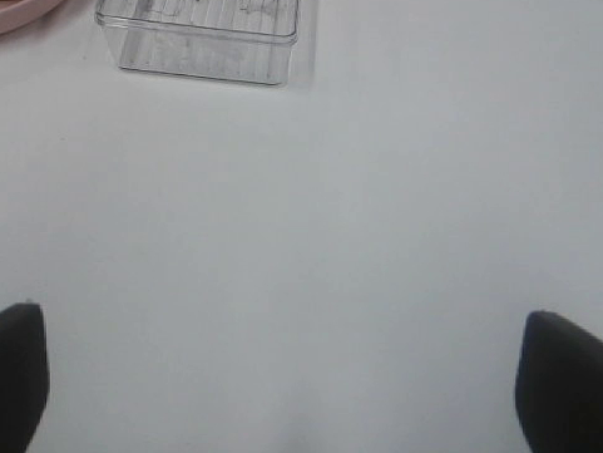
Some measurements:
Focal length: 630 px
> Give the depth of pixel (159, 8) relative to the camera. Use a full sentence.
Pixel (159, 8) lies at roughly 18 inches from the camera.
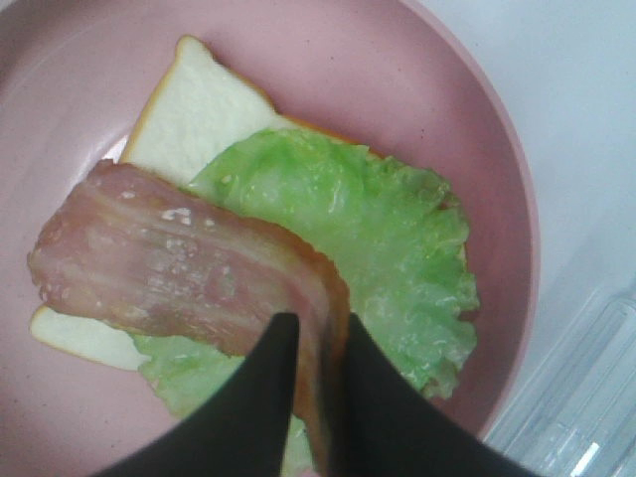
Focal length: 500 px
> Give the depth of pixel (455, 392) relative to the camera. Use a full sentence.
Pixel (455, 392) lies at roughly 7 inches from the camera.
